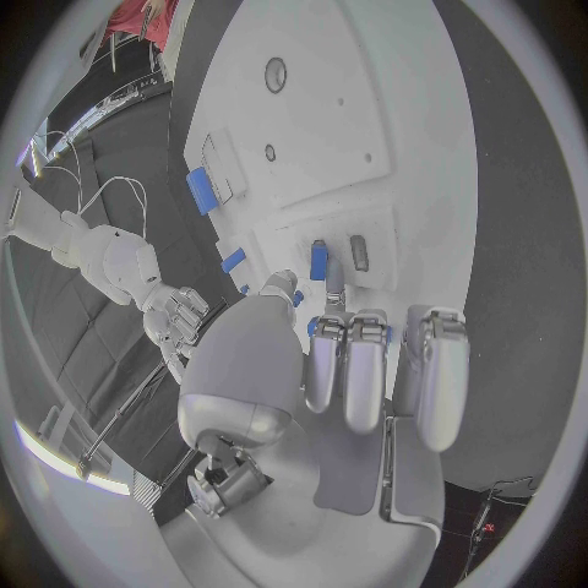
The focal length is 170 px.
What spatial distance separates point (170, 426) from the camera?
2.650 feet

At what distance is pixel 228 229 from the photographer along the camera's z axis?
10.77 inches

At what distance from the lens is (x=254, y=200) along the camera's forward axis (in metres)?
0.181

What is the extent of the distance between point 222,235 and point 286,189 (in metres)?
0.228

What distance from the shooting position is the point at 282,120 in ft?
0.319

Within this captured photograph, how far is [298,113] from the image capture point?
87 mm

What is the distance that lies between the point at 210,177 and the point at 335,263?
8.24 inches

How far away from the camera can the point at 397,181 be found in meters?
0.080

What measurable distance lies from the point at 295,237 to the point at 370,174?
0.286ft

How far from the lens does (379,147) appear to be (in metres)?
0.071

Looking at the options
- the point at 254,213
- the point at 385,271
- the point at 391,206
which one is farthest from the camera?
the point at 254,213

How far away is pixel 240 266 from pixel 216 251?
7.48 inches

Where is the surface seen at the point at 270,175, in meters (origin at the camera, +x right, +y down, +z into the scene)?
(-0.024, -0.088, 0.135)

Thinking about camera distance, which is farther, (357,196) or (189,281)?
(189,281)

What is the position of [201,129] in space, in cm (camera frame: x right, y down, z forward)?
(-14.0, -19.7, 17.4)

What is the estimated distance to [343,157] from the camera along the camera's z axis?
0.285ft

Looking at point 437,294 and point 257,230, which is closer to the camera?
point 437,294

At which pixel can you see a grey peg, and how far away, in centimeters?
[359,254], 11.7 centimeters
